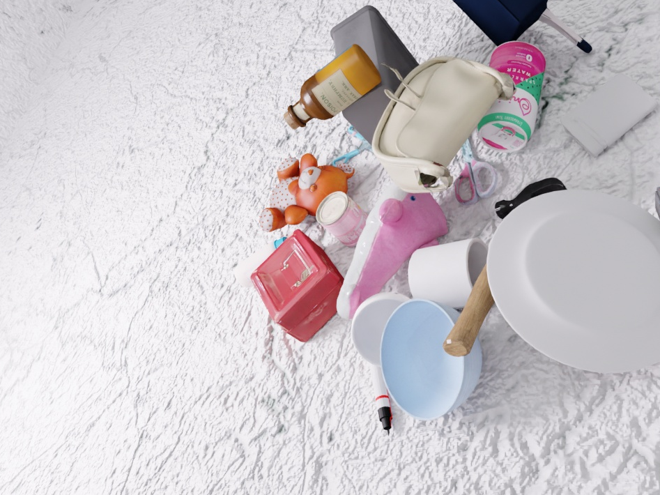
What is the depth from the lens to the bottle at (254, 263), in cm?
115.8
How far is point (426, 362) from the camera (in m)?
0.784
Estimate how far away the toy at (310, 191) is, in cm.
116.7
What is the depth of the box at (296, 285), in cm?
105.6
